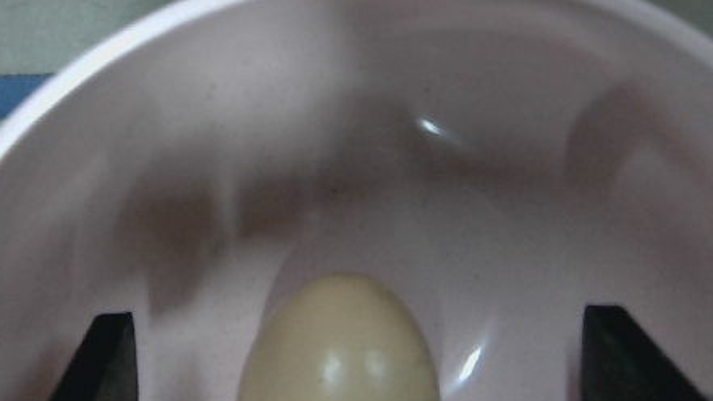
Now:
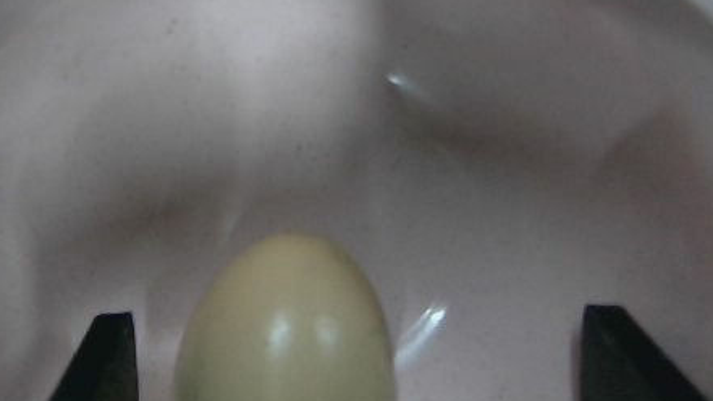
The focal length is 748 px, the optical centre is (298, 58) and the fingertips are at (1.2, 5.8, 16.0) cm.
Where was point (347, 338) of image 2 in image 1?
[395, 369]
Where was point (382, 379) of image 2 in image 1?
out of view
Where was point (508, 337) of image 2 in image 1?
[547, 355]
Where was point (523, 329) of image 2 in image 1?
[560, 346]
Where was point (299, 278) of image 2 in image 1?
[347, 317]
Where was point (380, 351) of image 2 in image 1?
[426, 379]
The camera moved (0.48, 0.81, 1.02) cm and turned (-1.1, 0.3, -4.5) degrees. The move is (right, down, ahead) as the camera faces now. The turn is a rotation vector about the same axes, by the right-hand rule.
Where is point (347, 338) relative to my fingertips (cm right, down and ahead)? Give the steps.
Match in image 1: (395, 369)
Lens distortion: small
With the camera's turn undone = (395, 369) rotated by (1.1, -0.3, 4.5) degrees = (366, 359)
Parallax in y = 359 - 338 = 21 px
Pixels from centre = 359 - 58 = 301 px
Depth = (focal length × move down - pixels from centre × move ahead) / parallax = (748 × 0.81 - 301 × 1.02) / 21 = (605.88 - 307.02) / 21 = 298.86 / 21 = 14.2 cm
Right of the camera = (x - centre x) × depth / focal length = (347 - 298) × 14.2 / 748 = 0.9 cm
Down from the camera = (y - centre y) × depth / focal length = (338 - 58) × 14.2 / 748 = 5.3 cm
Offset = (right, down, depth) - fingertips = (0.9, 5.3, 14.2) - (1.2, 5.8, 16.0) = (-0.3, -0.5, -1.8) cm
Between the fingers? yes
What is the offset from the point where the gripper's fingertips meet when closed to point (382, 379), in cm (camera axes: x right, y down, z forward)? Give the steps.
Match in image 1: out of view, so can't triangulate
Depth by eye ≈ 14.3 cm
Right of the camera = (x - centre x) × depth / focal length = (382 - 298) × 14.3 / 748 = 1.6 cm
Down from the camera = (y - centre y) × depth / focal length = (379 - 58) × 14.3 / 748 = 6.1 cm
Offset = (right, down, depth) - fingertips = (1.6, 6.1, 14.3) - (1.2, 5.8, 16.0) = (0.4, 0.3, -1.7) cm
Between the fingers? yes
